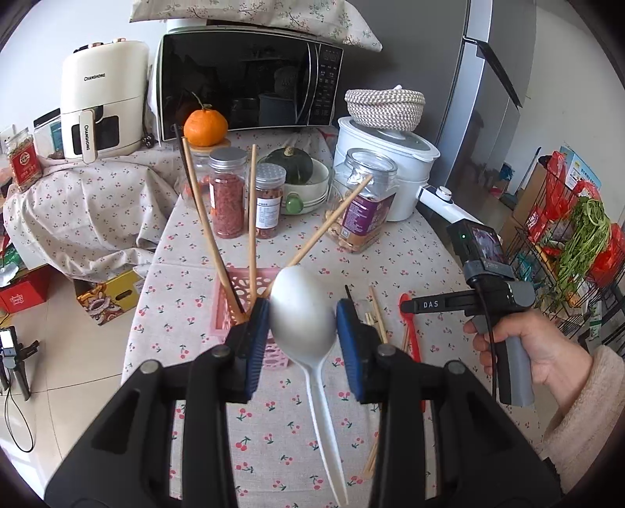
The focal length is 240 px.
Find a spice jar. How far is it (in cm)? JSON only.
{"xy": [270, 175], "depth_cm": 35.0}
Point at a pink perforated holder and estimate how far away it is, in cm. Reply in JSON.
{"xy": [274, 360], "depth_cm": 23.5}
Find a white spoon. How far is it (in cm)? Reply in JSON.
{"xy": [302, 321], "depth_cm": 11.3}
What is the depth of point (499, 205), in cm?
180.0
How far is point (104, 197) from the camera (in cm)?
39.2
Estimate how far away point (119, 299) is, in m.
0.517
